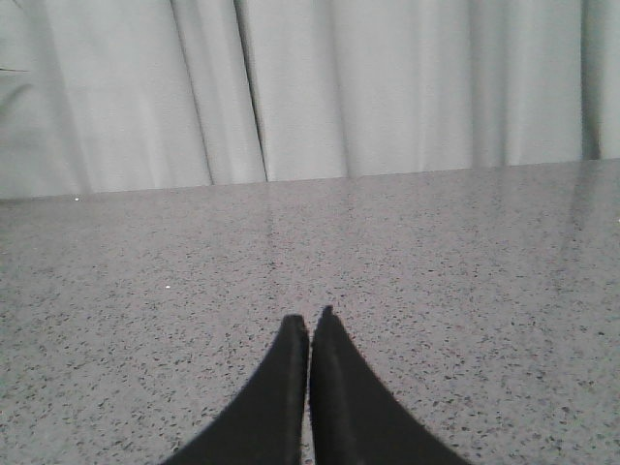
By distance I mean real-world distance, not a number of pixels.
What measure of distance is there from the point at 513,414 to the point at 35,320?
0.311 metres

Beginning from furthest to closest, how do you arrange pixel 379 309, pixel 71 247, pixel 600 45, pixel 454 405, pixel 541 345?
pixel 600 45 → pixel 71 247 → pixel 379 309 → pixel 541 345 → pixel 454 405

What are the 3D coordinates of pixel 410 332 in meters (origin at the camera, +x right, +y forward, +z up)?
(0.060, 0.288, -0.072)

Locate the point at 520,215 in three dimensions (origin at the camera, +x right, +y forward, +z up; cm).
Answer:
(19.7, 45.0, -0.2)

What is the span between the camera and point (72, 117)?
1.961 ft

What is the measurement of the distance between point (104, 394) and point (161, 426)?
47mm

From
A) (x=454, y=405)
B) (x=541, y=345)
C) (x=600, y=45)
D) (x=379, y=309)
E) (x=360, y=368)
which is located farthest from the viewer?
(x=600, y=45)

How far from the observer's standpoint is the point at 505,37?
558 mm

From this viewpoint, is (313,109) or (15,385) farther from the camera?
(313,109)

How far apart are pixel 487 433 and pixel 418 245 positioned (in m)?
0.203

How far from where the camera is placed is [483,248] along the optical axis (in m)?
0.390

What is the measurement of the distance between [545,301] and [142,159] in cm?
49.1

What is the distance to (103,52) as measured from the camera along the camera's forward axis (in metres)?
0.569

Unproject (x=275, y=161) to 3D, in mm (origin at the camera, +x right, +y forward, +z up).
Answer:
(-45, 609, 66)

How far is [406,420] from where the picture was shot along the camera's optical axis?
72 millimetres

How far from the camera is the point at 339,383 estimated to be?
8.2 cm

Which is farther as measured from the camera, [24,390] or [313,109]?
[313,109]

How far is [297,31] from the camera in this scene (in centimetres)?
55.4

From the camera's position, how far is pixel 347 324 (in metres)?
0.303

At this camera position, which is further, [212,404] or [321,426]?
[212,404]

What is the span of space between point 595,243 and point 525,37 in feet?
0.896

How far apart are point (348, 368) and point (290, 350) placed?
13 millimetres

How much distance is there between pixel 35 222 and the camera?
1.770ft
